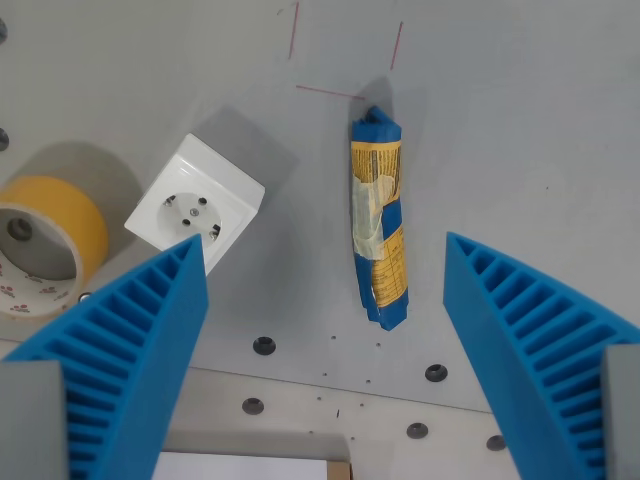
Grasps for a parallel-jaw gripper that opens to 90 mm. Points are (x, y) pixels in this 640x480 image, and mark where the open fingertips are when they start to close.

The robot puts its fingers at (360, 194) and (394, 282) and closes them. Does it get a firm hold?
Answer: No

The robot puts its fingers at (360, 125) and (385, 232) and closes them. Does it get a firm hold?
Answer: No

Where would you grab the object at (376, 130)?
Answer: [[335, 225], [416, 216]]

